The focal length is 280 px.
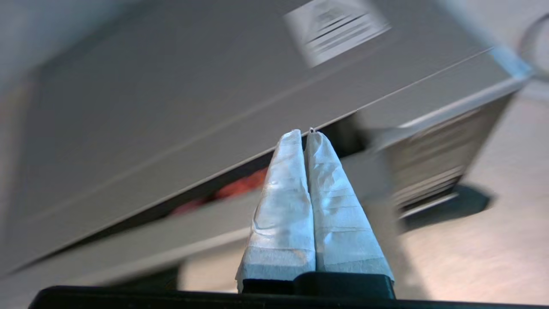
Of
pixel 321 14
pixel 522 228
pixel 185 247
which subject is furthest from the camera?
pixel 522 228

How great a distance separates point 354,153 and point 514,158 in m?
0.373

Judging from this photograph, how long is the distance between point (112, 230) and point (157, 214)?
0.143ft

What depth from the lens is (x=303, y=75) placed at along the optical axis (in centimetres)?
21.7

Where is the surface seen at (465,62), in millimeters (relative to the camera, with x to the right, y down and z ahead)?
(123, -60, 177)

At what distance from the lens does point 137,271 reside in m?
0.196

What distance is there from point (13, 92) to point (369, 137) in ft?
1.853

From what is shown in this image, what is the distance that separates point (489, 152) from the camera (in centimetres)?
41.8

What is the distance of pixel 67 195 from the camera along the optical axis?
0.260 m

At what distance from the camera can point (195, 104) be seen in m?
0.249

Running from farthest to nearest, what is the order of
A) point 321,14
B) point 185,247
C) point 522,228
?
point 522,228 → point 321,14 → point 185,247

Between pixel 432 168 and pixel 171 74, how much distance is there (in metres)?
0.270

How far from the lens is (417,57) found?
0.621 ft

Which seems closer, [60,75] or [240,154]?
[240,154]

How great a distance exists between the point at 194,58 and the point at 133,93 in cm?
7.7

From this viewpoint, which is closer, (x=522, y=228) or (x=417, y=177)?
(x=417, y=177)

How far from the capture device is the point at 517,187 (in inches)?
15.24

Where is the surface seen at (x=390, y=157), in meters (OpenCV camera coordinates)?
(0.081, 0.001, 0.193)

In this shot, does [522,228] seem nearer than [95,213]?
No

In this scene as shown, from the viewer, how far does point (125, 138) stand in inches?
10.42

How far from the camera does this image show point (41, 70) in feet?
1.371

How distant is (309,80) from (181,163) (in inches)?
4.75

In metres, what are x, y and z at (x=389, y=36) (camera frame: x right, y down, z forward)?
(0.085, -0.088, 0.204)
